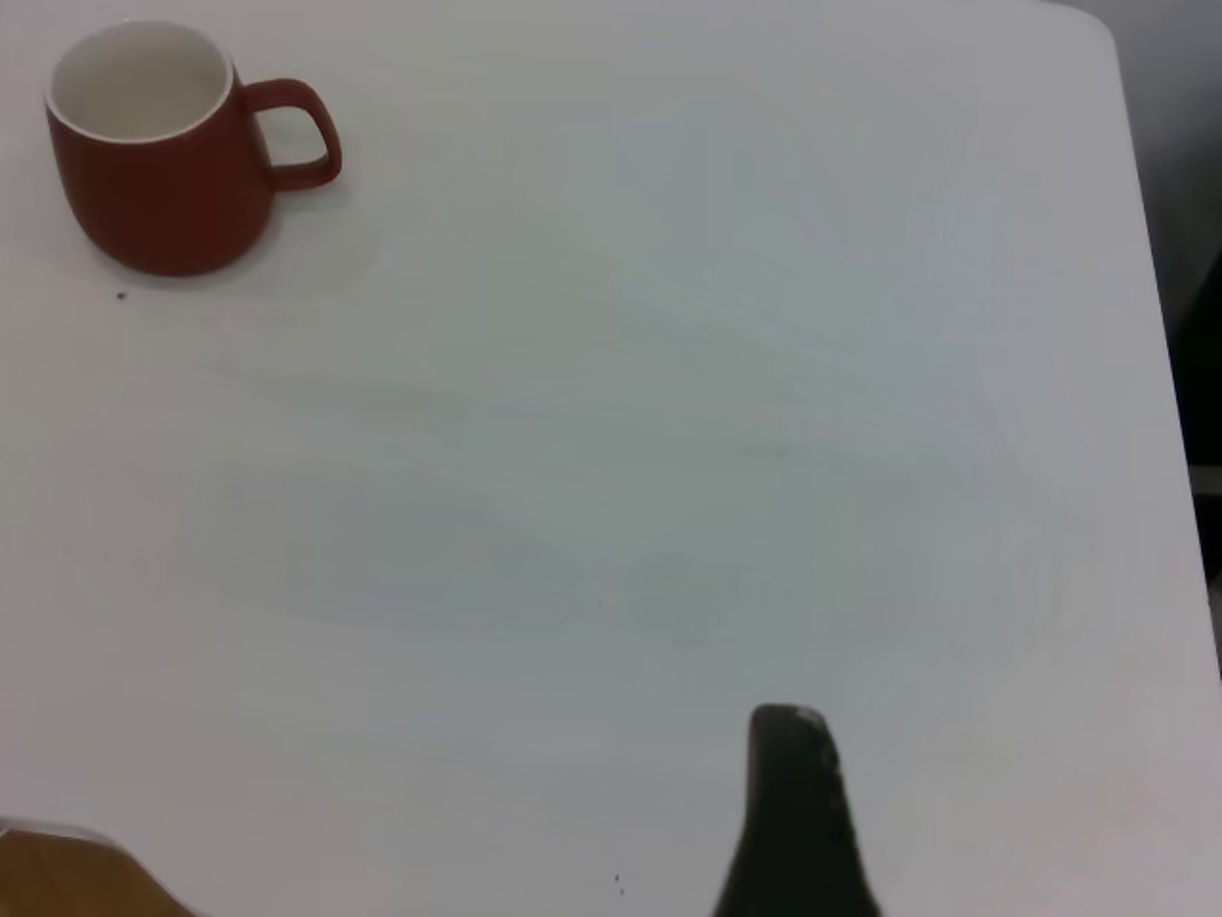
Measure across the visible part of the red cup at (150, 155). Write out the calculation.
True span ≈ 10.1 cm
Edge pixels: (76, 218), (242, 80)
Span in the image = sqrt((242 - 76)^2 + (218 - 80)^2) = 216 px
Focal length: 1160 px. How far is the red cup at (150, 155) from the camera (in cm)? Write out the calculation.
Depth = focal length * true span / span in the image = 1160 * 10.1 / 216 = 54.2 cm
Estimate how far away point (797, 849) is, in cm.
9.7
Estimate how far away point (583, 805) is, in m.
0.456
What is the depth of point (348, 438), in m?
0.531
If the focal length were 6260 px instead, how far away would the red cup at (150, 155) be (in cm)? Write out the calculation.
Depth = focal length * true span / span in the image = 6260 * 10.1 / 216 = 292.7 cm
